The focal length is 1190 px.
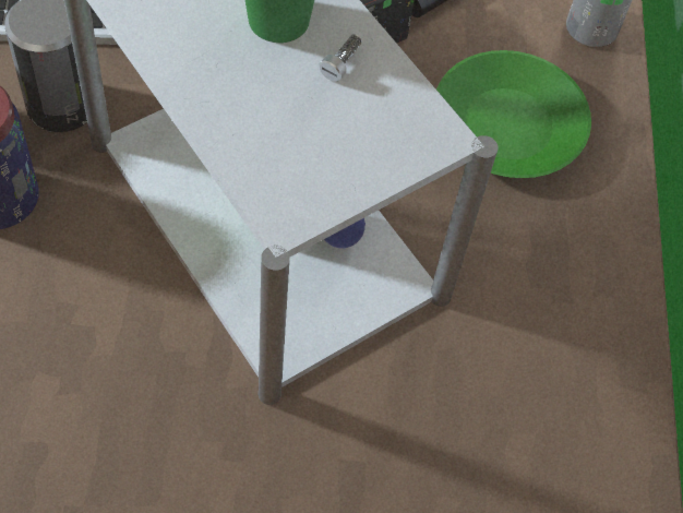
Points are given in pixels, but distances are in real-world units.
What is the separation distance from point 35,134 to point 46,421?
0.930 ft

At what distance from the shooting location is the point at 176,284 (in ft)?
3.346

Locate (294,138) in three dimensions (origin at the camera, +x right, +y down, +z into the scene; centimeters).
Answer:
(-3.3, -8.3, 83.1)

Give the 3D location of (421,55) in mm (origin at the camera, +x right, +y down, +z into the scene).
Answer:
(78, -197, 1165)

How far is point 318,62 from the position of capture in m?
0.866

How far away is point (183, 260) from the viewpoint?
3.348ft

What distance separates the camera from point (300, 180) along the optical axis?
0.813 metres

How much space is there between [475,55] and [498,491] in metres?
0.426

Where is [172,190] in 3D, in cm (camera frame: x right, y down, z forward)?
(-15.0, -5.9, 105.5)

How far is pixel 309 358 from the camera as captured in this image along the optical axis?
0.982 metres

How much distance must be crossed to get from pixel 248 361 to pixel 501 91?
0.372 m

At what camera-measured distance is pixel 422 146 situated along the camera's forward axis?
83.4cm

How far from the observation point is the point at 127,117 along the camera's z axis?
1.104 metres

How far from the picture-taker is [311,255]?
3.384 feet

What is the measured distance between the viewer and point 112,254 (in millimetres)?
1030
